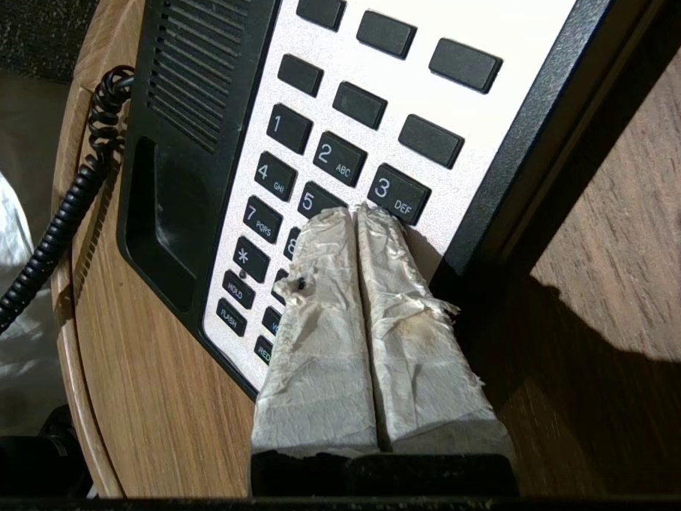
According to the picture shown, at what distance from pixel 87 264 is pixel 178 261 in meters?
0.126

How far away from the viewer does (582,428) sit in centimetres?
14.2

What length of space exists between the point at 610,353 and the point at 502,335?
2.9cm

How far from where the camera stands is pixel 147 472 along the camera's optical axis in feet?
0.898

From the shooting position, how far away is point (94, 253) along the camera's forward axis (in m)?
0.293

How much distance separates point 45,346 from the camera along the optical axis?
0.551 meters

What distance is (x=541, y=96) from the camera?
0.097m

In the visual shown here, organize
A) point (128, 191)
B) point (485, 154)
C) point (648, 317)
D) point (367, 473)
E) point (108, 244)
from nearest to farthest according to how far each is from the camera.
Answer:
point (367, 473), point (485, 154), point (648, 317), point (128, 191), point (108, 244)

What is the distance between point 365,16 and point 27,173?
46.1 centimetres

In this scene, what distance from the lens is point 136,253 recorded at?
0.703ft

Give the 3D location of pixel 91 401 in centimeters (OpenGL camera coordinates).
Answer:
(-16.7, -9.7, -30.9)

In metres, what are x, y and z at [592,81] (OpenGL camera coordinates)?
(0.051, 0.035, -0.100)

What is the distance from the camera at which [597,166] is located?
0.133 metres

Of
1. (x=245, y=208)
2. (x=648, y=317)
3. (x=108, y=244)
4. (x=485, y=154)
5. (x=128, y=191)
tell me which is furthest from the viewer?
(x=108, y=244)

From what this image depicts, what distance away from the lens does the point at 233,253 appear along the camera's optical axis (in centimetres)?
16.6

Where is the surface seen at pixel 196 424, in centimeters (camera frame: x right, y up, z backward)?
(-7.5, -8.8, -24.5)

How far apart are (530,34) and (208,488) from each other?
0.241 meters

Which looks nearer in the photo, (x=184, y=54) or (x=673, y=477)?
(x=673, y=477)

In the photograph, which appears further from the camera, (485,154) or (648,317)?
(648,317)

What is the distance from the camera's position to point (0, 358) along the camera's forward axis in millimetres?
517

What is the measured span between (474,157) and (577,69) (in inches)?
0.99

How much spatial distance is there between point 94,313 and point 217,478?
13.8 cm

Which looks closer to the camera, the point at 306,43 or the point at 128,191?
the point at 306,43
